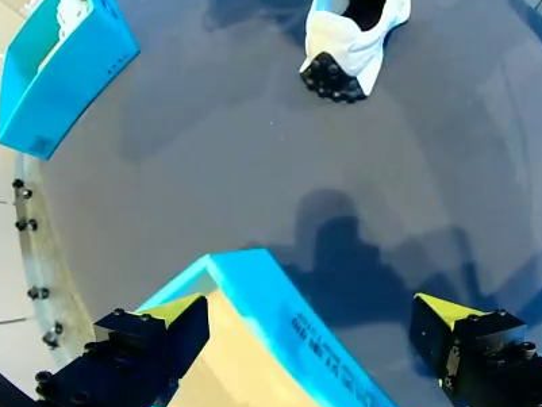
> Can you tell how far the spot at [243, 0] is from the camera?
The camera is 0.390 m from the spot at [243, 0].
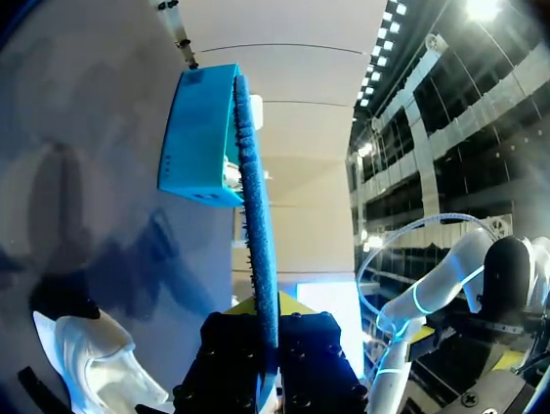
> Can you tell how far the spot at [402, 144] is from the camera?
The camera is 4.511 m from the spot at [402, 144].
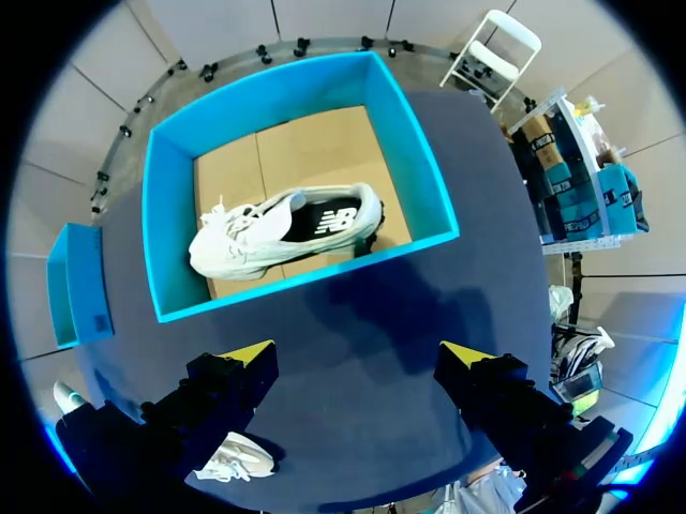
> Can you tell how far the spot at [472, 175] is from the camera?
The camera is 0.375 m from the spot at [472, 175].
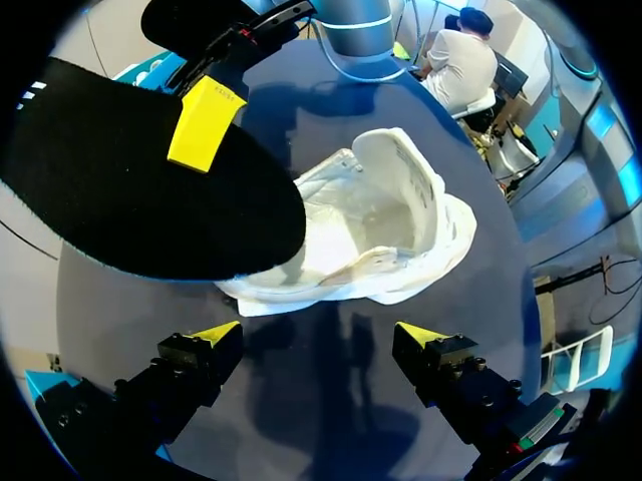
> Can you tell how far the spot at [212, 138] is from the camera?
The camera is 0.073 m from the spot at [212, 138].
